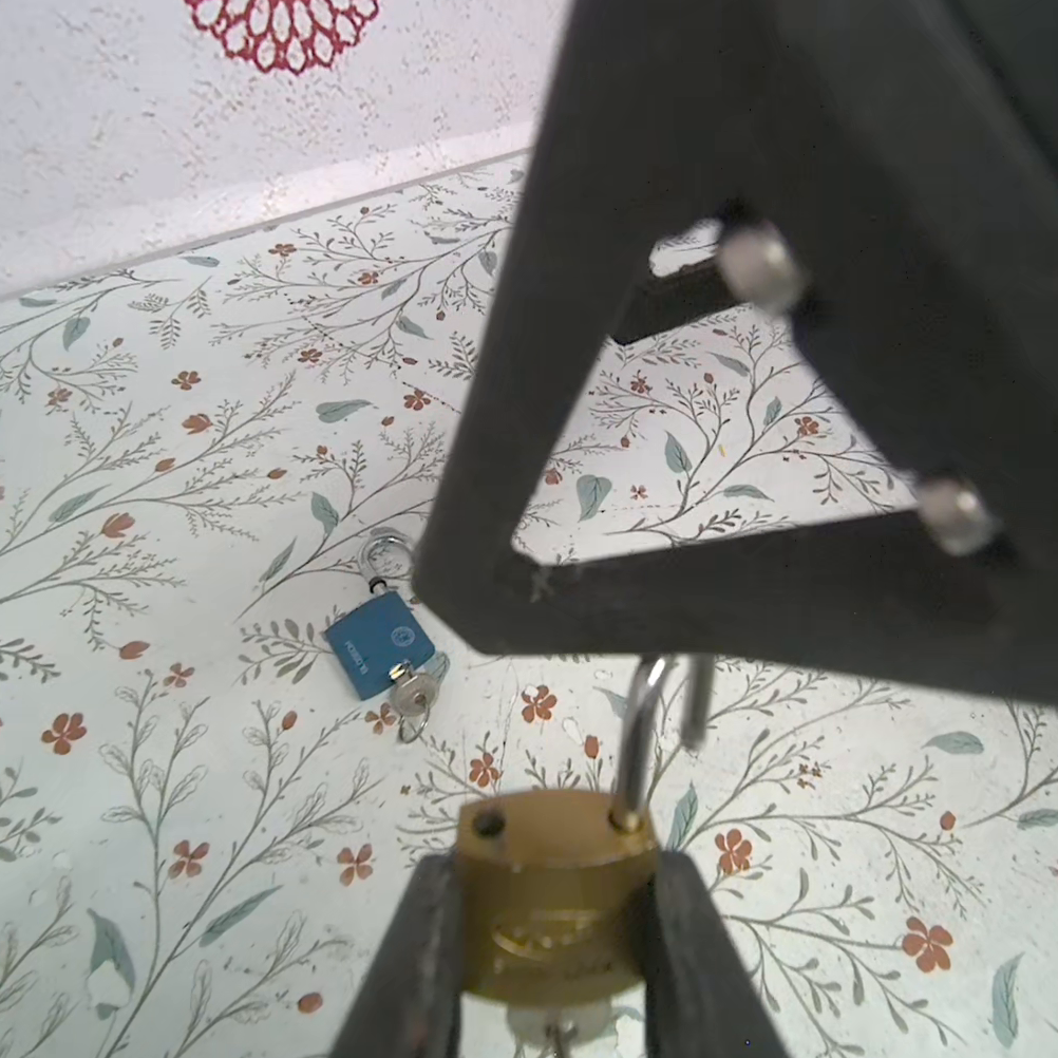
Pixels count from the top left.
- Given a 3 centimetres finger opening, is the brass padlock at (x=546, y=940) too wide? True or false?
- False.
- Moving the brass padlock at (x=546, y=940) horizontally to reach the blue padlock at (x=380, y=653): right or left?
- Left.
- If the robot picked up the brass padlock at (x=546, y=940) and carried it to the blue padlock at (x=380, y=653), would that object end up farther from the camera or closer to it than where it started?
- Farther.
